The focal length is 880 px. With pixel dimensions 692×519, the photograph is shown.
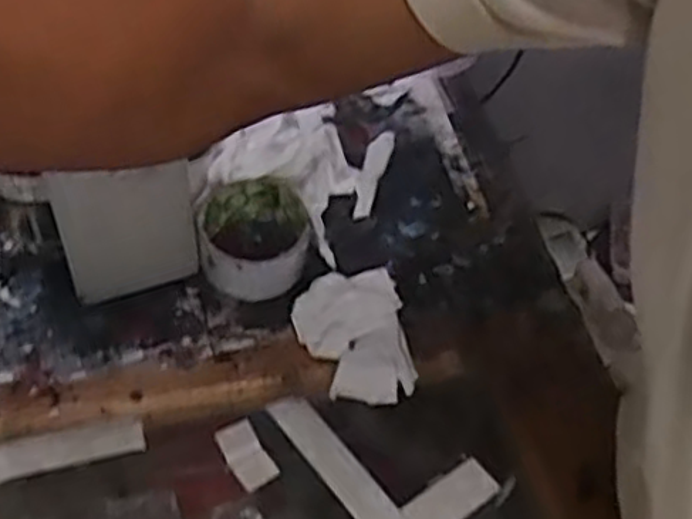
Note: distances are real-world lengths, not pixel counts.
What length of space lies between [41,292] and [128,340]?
9.0 cm

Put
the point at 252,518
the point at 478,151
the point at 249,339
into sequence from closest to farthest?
1. the point at 252,518
2. the point at 249,339
3. the point at 478,151

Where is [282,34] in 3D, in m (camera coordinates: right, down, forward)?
(-0.024, -0.081, 0.317)

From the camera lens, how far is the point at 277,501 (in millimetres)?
585

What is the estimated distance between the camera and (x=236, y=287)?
2.195 feet

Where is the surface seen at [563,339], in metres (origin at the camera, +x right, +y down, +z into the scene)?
(0.157, 0.058, 0.674)

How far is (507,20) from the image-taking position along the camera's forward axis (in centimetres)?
31.2

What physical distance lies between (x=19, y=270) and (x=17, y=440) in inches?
5.81

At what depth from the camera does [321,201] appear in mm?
749

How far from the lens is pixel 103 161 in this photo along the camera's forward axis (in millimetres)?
317

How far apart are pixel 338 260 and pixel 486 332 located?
0.407 ft

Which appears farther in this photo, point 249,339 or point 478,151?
point 478,151

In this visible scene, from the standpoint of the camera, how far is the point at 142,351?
64.0 cm

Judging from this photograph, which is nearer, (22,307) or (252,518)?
(252,518)

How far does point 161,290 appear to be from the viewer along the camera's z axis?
0.68m

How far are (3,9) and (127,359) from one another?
425 mm

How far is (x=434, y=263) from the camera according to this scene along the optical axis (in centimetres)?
71.1

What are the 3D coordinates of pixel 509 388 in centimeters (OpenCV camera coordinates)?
(11.4, 9.2, 65.0)

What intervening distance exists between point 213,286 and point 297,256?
0.235 ft

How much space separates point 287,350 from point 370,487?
116 millimetres

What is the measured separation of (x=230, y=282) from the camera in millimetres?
668

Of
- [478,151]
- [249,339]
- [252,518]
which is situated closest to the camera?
[252,518]
